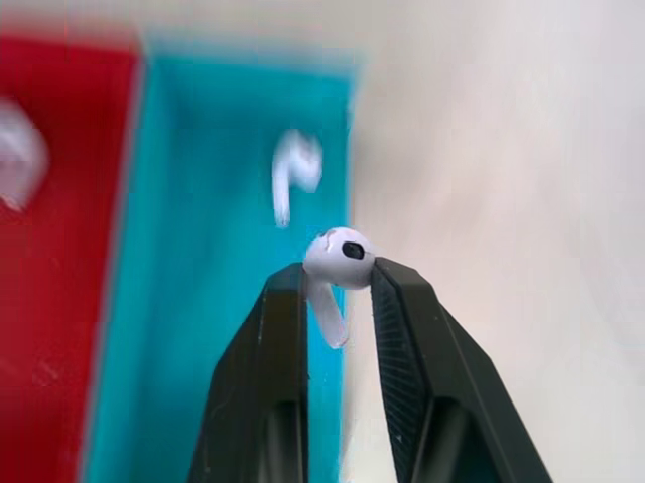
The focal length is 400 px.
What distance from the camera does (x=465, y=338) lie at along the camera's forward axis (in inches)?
2.70

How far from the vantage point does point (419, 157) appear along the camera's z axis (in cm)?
22.0

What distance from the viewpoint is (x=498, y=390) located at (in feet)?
0.204

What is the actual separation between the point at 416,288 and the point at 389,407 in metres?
0.023

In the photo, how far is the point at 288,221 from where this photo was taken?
0.634 ft

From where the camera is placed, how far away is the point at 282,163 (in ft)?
0.645

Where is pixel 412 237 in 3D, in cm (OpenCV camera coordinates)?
(5.0, -0.2, 21.0)

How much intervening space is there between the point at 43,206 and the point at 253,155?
0.337ft

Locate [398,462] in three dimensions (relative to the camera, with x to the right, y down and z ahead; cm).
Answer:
(1.5, 4.0, 7.1)

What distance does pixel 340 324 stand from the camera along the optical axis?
107mm

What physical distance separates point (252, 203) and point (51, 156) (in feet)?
0.325

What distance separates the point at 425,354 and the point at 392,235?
148mm

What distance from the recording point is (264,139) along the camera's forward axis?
0.658 ft

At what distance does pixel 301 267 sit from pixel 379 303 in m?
0.021

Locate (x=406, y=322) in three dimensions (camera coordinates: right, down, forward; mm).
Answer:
(15, 14, 69)

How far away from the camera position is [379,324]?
85 mm

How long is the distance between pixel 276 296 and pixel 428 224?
15.5 cm

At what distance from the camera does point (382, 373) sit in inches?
3.22
